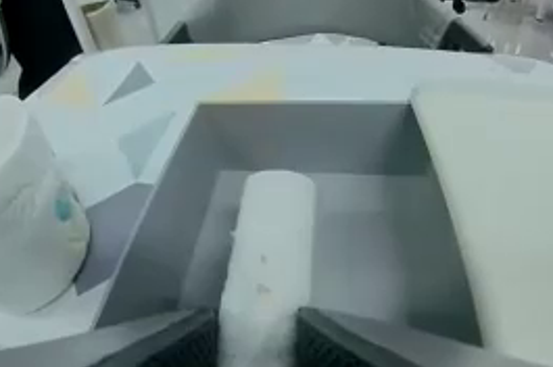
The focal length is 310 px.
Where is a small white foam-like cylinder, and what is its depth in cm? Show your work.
Location: (270, 251)
Edge pixels: (225, 283), (309, 297)
Apparent span = sqrt((309 - 225)^2 + (297 - 283)^2) = 85 px
Physical span: about 3.1 cm
Distance = focal length * physical span / apparent span = 310 * 3.1 / 85 = 11.3 cm
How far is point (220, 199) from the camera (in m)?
0.199
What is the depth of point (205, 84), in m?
0.305
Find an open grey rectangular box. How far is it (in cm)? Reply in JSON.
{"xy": [165, 190], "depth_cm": 15.4}
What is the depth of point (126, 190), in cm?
21.8
